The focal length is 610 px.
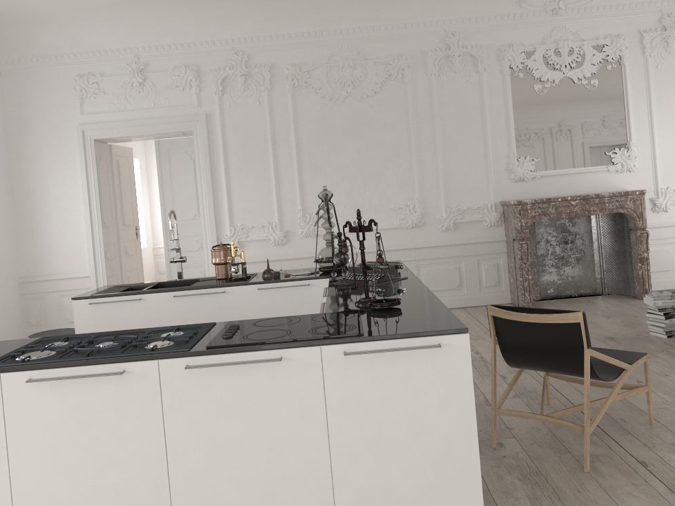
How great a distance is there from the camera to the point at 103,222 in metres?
7.48

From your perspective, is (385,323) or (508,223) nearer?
(385,323)

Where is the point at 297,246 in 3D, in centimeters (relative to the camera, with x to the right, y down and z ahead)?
(-48, -9, 733)

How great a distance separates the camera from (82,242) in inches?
289

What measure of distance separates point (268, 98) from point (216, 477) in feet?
17.9

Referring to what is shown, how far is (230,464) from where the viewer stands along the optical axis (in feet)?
7.93

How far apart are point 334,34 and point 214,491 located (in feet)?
19.2

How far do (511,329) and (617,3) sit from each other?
5548mm

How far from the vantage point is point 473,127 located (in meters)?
7.19

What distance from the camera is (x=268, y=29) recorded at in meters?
7.07

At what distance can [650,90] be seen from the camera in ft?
23.3

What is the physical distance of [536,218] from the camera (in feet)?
22.4

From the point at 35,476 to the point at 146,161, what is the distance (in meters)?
10.8

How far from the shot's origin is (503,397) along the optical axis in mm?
3486

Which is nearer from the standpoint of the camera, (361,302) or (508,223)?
(361,302)

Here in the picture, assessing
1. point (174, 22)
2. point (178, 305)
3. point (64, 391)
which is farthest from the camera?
point (174, 22)

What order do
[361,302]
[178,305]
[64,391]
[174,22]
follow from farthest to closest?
[174,22] > [178,305] > [361,302] > [64,391]

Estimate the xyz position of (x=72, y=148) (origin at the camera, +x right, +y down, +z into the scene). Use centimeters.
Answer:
(-321, -127, 724)

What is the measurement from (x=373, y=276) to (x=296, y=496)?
1.65 meters

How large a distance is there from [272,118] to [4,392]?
5.28 m

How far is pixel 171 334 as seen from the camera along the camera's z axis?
2725mm

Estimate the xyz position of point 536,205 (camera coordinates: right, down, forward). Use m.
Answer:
(2.24, -0.54, 6.81)

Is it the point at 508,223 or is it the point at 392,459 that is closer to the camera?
the point at 392,459
